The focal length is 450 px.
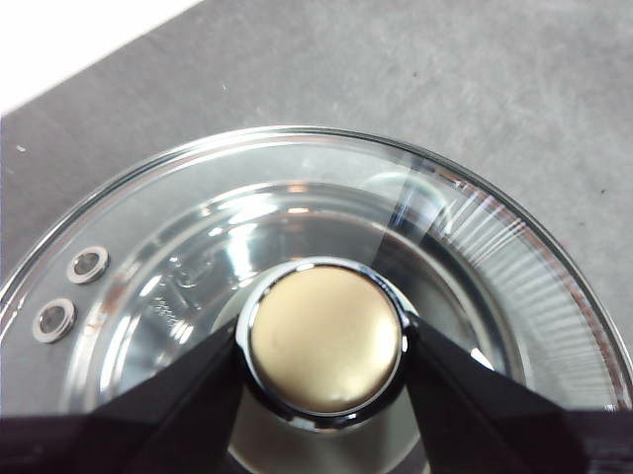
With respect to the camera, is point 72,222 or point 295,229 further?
point 295,229

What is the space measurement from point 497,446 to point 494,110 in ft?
1.69

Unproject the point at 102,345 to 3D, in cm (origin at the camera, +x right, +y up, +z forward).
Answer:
(-9.0, -4.4, 18.4)

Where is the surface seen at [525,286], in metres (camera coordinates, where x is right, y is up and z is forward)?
(0.085, -0.021, 0.190)

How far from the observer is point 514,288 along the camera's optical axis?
0.19m

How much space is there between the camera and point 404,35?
589 millimetres

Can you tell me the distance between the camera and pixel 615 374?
0.550ft

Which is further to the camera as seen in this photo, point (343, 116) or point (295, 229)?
point (343, 116)

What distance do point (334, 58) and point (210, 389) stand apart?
0.53 m

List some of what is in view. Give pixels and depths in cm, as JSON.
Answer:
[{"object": "lid", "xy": [199, 227], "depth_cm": 20.8}, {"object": "knob", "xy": [324, 337], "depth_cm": 10.6}]

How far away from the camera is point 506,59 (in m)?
0.57

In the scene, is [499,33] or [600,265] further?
[499,33]

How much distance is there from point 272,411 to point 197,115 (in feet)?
1.50

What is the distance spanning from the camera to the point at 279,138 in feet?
0.71

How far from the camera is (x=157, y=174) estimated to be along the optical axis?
0.669 ft

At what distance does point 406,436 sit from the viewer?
130 mm

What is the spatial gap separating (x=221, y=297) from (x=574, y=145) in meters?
0.46

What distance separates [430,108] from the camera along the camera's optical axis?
52.4 cm
